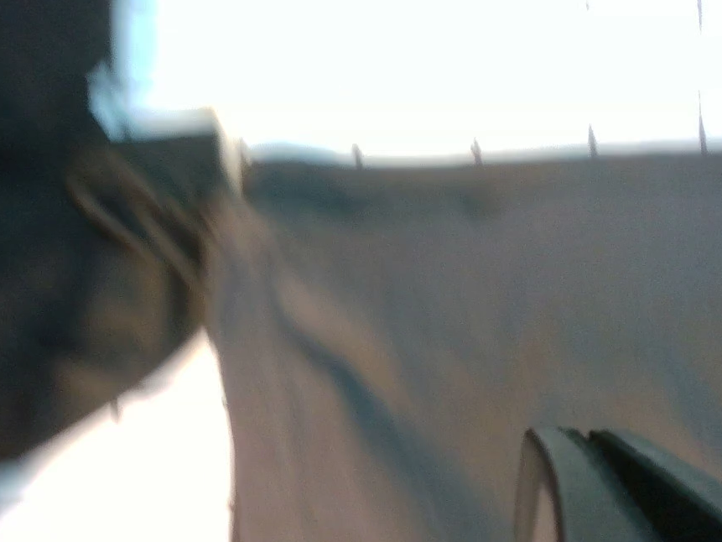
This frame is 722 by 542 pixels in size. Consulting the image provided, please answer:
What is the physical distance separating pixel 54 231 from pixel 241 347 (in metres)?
0.075

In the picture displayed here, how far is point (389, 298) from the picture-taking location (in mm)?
274

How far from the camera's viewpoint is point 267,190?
0.265 meters

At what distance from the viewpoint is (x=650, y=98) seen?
28.5cm

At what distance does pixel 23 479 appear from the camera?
0.256 m

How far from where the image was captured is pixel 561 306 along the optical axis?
281 mm

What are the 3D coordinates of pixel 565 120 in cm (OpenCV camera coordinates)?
(7.3, -5.4, 28.0)

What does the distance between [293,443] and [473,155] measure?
122mm

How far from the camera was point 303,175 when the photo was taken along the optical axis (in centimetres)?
26.7

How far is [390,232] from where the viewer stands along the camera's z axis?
27.5cm

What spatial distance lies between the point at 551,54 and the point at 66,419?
215 millimetres

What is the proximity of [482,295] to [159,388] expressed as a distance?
0.121 m

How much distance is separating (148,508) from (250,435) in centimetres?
4.5

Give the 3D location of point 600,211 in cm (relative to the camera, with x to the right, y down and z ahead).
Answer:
(8.7, -2.2, 28.4)

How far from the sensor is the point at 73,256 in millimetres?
252

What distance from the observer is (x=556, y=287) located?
28.1 cm

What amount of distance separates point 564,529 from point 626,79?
0.755 feet

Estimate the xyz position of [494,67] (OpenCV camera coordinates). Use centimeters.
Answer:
(4.7, -7.2, 27.5)
